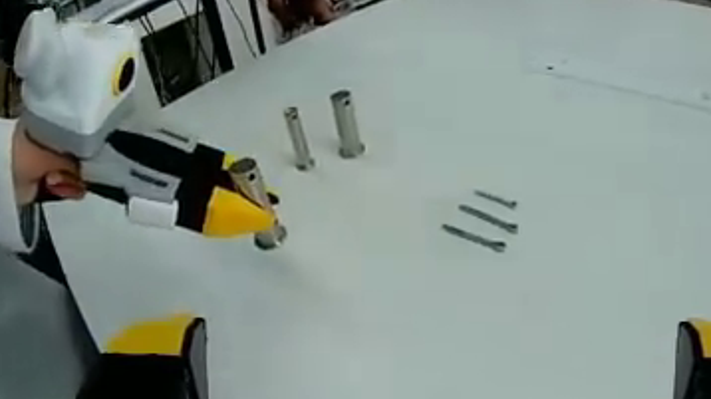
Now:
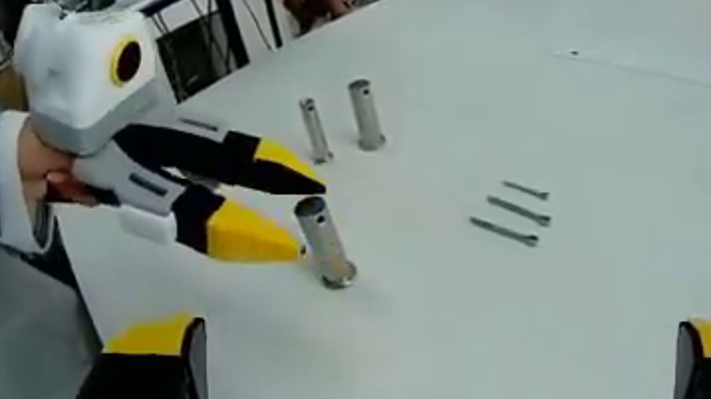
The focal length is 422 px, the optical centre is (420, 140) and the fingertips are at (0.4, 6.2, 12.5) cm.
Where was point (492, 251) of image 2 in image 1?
[465, 259]
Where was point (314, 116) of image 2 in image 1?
[297, 124]
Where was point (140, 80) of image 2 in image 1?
[130, 88]
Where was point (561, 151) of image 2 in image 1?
[535, 164]
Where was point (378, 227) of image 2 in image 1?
[356, 233]
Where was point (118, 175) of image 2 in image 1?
[122, 173]
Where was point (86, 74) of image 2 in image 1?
[92, 86]
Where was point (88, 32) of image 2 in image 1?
[93, 47]
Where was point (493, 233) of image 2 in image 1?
[464, 240]
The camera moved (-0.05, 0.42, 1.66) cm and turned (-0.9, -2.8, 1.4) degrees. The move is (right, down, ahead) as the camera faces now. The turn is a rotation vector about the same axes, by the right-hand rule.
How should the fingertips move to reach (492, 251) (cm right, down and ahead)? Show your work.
Same point in image 1: (465, 259)
Lens distortion: small
Without the rotation = (465, 259) rotated by (0.9, 2.8, -1.4) degrees = (489, 251)
Parallax in x = 489 - 492 = -3 px, too small to triangulate
Depth ≈ 27.2 cm
Right of the camera ≈ 4.8 cm
Down from the camera ≈ 7.4 cm
Offset = (right, down, depth) - fingertips = (4.8, 7.4, 27.2) - (0.4, 6.2, 12.5) = (4.4, 1.2, 14.7) cm
Between the fingers? no
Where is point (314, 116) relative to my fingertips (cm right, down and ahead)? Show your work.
Same point in image 1: (297, 124)
Lens distortion: small
Without the rotation = (297, 124) rotated by (0.9, 2.8, -1.4) degrees = (319, 120)
Parallax in x = 319 - 314 = 5 px, too small to triangulate
Depth ≈ 36.3 cm
Right of the camera ≈ -9.3 cm
Down from the camera ≈ -2.2 cm
Offset = (right, down, depth) - fingertips = (-9.3, -2.2, 36.3) - (0.4, 6.2, 12.5) = (-9.7, -8.4, 23.8) cm
Between the fingers? no
